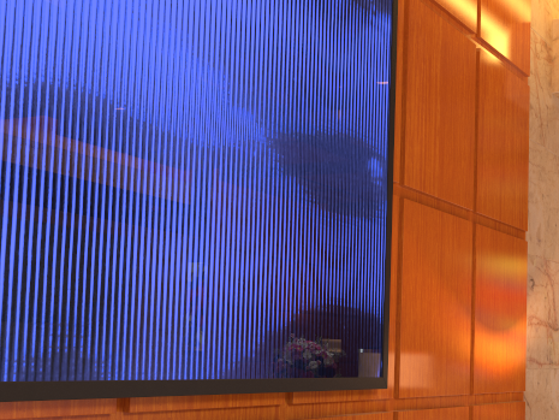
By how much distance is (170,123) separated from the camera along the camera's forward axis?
2.66m

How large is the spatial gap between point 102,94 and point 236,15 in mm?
638

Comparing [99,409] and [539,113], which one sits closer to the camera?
[99,409]

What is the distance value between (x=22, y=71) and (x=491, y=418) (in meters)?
3.22

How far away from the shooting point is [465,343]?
14.9 ft

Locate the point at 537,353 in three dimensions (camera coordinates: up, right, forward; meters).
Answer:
(-0.76, 1.37, 5.60)

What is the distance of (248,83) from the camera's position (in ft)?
9.80

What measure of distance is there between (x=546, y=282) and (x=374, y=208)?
7.93 feet

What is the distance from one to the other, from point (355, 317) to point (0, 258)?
1.61 meters

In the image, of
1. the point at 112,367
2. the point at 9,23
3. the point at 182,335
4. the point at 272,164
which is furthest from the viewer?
the point at 272,164

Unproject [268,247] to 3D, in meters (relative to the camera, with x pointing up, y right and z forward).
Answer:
(-0.11, -0.03, 3.05)

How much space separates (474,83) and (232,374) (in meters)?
2.34

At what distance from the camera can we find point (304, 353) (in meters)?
3.22

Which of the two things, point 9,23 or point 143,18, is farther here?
point 143,18

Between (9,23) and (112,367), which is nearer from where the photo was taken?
(9,23)

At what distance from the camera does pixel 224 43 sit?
2886mm

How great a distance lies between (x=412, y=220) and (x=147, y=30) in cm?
178

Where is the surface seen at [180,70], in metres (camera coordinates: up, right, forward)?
(0.35, -0.25, 2.71)

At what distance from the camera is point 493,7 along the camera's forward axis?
4993mm

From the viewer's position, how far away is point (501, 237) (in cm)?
500

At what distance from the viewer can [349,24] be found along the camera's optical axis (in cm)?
355

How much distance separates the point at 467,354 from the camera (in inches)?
179

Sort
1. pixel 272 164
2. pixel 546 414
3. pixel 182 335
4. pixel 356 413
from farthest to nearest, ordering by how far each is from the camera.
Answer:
pixel 546 414 > pixel 356 413 > pixel 272 164 > pixel 182 335
